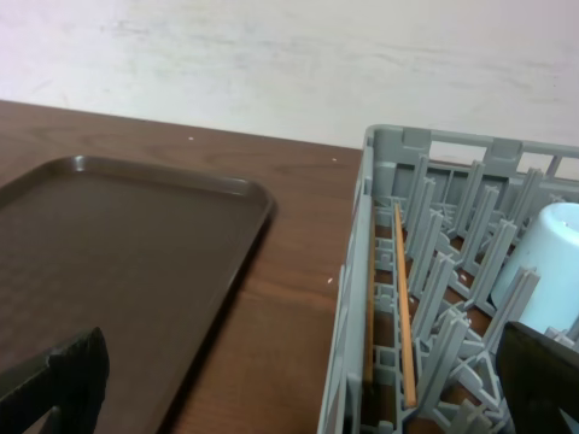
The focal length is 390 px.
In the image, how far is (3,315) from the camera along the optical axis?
0.311m

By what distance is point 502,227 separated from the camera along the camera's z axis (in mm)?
288

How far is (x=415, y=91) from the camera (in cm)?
54.6

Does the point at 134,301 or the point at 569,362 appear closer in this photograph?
the point at 569,362

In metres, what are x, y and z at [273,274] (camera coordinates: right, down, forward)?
(-0.015, 0.053, 0.366)

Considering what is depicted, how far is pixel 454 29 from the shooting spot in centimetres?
49.9

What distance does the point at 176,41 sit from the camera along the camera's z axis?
0.587m

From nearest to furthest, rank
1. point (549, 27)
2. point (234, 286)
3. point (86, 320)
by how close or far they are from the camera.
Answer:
point (86, 320) → point (234, 286) → point (549, 27)

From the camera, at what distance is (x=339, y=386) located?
170 millimetres

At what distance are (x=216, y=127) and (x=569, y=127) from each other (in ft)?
1.717

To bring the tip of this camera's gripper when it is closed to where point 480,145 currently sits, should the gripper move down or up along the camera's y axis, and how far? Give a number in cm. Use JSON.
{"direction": "up", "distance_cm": 11.1}

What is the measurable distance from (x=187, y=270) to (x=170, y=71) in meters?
0.384

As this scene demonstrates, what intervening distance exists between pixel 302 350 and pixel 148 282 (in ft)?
0.491

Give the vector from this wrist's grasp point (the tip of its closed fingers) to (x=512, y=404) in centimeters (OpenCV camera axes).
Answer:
(4.8, 0.8, -0.9)

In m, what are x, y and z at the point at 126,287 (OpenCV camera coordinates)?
(-0.142, 0.061, 0.343)

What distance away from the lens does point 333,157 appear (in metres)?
0.583

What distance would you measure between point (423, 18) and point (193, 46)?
0.329 m

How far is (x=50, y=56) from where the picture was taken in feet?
2.134

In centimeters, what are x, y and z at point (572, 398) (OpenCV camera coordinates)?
(5.1, 3.3, 6.8)

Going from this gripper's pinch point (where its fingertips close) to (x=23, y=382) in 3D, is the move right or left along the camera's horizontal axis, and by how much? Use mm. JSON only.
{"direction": "left", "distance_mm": 49}

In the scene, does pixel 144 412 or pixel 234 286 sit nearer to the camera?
pixel 144 412

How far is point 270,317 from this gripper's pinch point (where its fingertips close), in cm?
23.3

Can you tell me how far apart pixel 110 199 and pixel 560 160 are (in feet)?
1.655

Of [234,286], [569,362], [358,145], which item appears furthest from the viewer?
[358,145]

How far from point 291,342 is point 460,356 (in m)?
0.124

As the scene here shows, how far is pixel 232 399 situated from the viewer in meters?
0.261

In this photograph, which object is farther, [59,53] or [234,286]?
[59,53]
